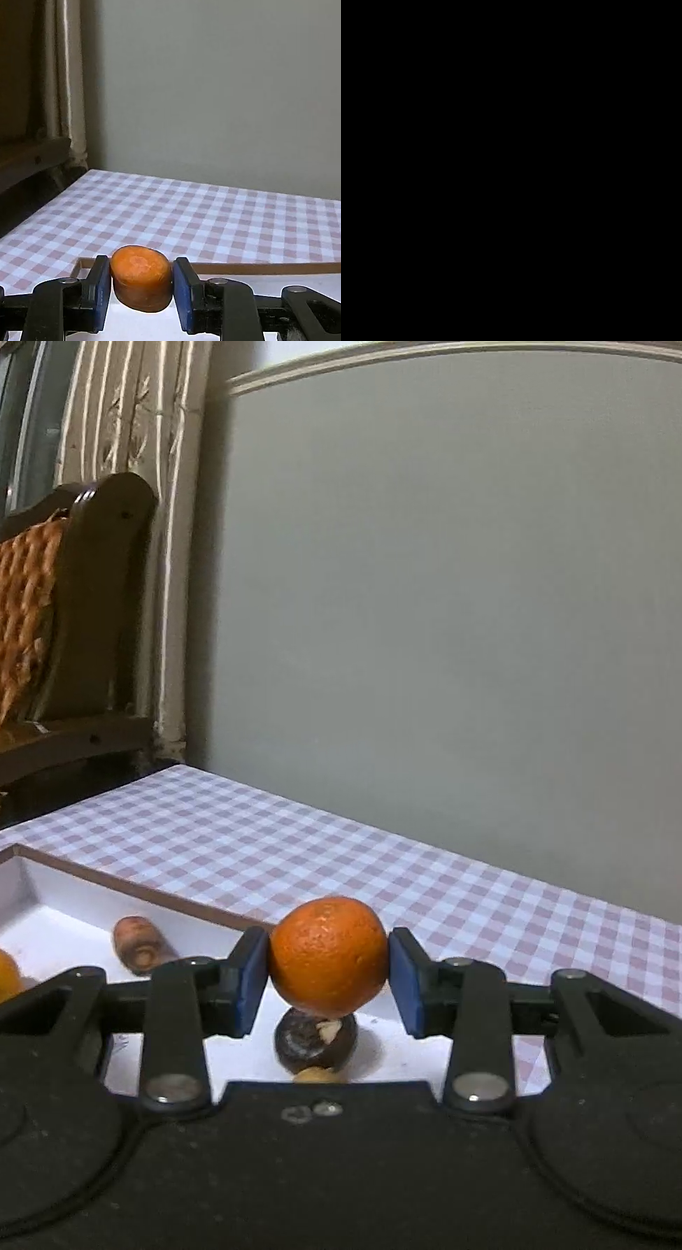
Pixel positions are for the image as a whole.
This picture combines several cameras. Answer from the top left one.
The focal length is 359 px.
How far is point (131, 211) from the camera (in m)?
0.469
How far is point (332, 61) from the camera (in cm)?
46.4
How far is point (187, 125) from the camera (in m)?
0.591
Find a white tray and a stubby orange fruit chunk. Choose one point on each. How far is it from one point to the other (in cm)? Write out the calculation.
White tray: at (334, 282), depth ≈ 26.2 cm
Stubby orange fruit chunk: at (141, 283), depth ≈ 13.5 cm
Gap across the image ≈ 17.0 cm
Depth gap = 26.2 − 13.5 = 12.7 cm
Total distance = √(gap across the image² + depth gap²) = √(17.0² + 12.7²) = 21.2 cm
